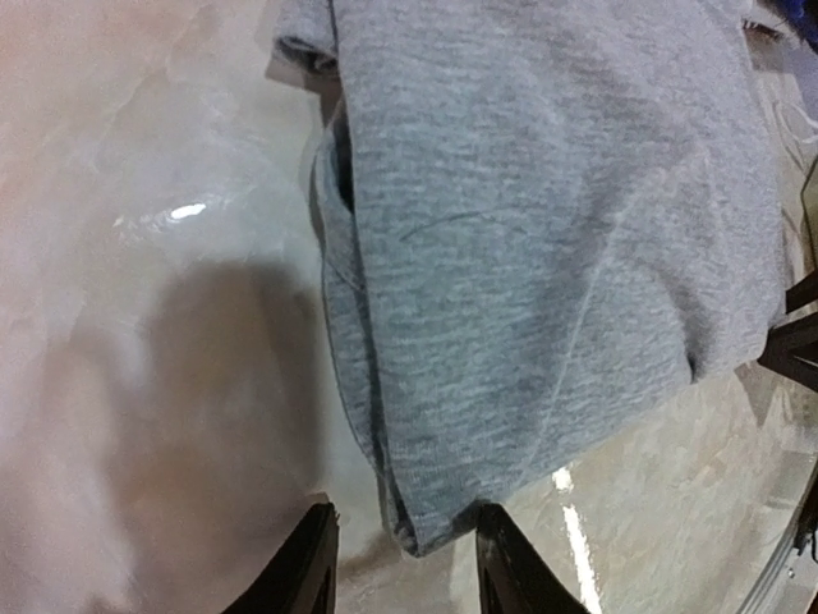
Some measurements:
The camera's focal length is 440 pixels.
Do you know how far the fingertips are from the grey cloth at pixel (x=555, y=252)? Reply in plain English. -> The gap is 2.8 inches.
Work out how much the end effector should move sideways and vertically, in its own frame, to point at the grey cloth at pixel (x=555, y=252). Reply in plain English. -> It's 1.3 inches to the right and 2.2 inches up.
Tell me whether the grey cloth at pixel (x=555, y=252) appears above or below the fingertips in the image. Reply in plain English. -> The grey cloth at pixel (x=555, y=252) appears above the fingertips in the image.
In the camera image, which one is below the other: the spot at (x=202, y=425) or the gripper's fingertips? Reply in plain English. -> In the camera image, the gripper's fingertips are below the spot at (x=202, y=425).
